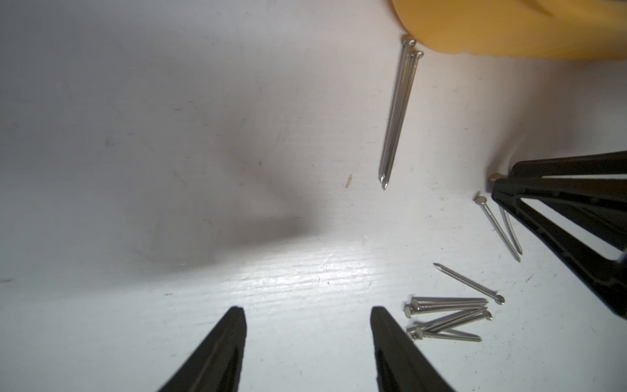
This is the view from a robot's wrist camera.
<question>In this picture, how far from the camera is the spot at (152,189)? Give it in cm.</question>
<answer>10.4 cm</answer>
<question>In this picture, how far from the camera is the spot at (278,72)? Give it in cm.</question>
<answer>10.9 cm</answer>
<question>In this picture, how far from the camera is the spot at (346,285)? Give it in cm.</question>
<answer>14.0 cm</answer>
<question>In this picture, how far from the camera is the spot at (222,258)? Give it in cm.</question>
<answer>11.7 cm</answer>
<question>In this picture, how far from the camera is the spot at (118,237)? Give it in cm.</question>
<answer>10.3 cm</answer>
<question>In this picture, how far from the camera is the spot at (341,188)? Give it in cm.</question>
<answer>12.8 cm</answer>
